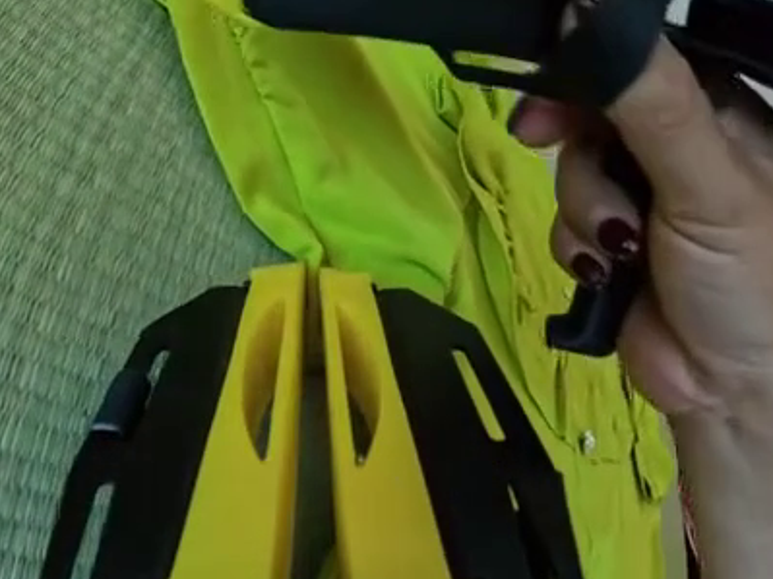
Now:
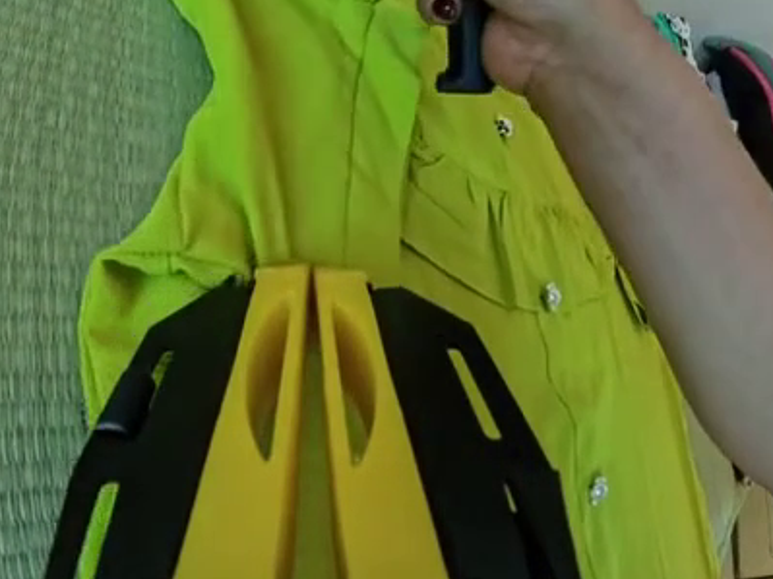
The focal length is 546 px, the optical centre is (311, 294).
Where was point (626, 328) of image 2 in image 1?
[632, 496]
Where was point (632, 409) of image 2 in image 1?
[627, 559]
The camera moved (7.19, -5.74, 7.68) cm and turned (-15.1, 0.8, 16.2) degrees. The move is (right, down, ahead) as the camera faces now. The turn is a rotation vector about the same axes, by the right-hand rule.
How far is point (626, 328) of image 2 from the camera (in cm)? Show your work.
Match in image 1: (632, 496)
Lens distortion: too large to triangulate
Estimated depth ≈ 46.3 cm
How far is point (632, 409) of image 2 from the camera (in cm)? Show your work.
Match in image 1: (627, 559)
Lens distortion: too large to triangulate
Estimated depth ≈ 41.5 cm
